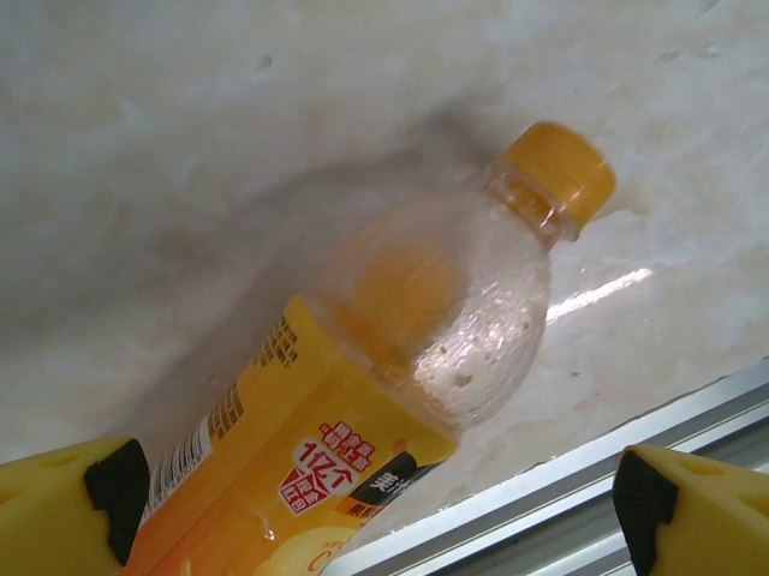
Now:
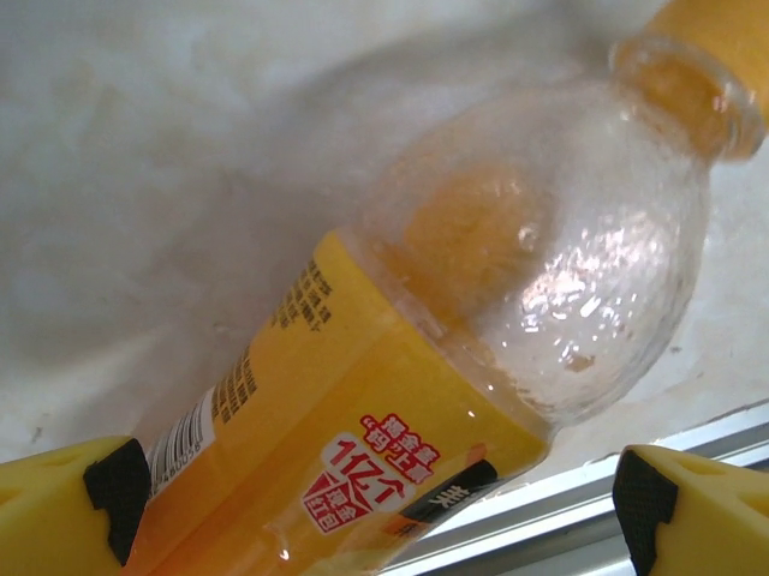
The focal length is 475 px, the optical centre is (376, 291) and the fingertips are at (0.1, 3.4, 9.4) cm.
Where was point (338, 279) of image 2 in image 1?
[302, 329]
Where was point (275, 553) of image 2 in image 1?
[259, 534]
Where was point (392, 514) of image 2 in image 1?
[344, 496]
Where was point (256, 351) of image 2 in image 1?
[242, 384]
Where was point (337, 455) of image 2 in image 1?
[303, 454]
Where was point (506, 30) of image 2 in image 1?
[416, 150]
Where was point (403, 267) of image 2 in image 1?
[347, 319]
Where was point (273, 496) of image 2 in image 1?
[257, 489]
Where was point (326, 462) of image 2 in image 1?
[296, 460]
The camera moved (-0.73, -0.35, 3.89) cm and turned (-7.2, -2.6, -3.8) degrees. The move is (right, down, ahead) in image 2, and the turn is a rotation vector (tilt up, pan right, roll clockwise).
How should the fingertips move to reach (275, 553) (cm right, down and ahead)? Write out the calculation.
Same point in image 1: (259, 534)
Lens distortion: small
With the camera's turn undone = (259, 534) rotated by (7.2, 2.6, 3.8) degrees = (274, 454)
Disparity in y = 454 - 553 = -99 px
Pixels from centre = 454 - 291 = 163 px
Depth = (focal length * move down - pixels from centre * move ahead) / disparity = (475 * (-0.35) - 163 * 3.89) / (-99) = (-166.25 - 634.07) / (-99) = -800.32 / (-99) = 8.1 cm
Right of the camera = (x - centre x) * depth / focal length = (275 - 376) * 8.1 / 475 = -1.7 cm
Down from the camera = (y - centre y) * depth / focal length = (553 - 291) * 8.1 / 475 = 4.5 cm
From the fingertips = (right, down, depth) - fingertips = (-1.7, 4.5, 8.1) - (0.1, 3.4, 9.4) = (-1.8, 1.1, -1.3) cm
Between the fingers? yes
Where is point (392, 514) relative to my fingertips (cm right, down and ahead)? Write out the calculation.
Same point in image 1: (344, 496)
Lens distortion: small
With the camera's turn undone = (344, 496) rotated by (7.2, 2.6, 3.8) degrees = (356, 426)
Disparity in y = 426 - 514 = -88 px
Pixels from centre = 426 - 291 = 135 px
Depth = (focal length * move down - pixels from centre * move ahead) / disparity = (475 * (-0.35) - 135 * 3.89) / (-88) = (-166.25 - 525.15) / (-88) = -691.4 / (-88) = 7.9 cm
Right of the camera = (x - centre x) * depth / focal length = (392 - 376) * 7.9 / 475 = 0.3 cm
Down from the camera = (y - centre y) * depth / focal length = (514 - 291) * 7.9 / 475 = 3.7 cm
From the fingertips = (right, down, depth) - fingertips = (0.3, 3.7, 7.9) - (0.1, 3.4, 9.4) = (0.2, 0.3, -1.5) cm
Between the fingers? yes
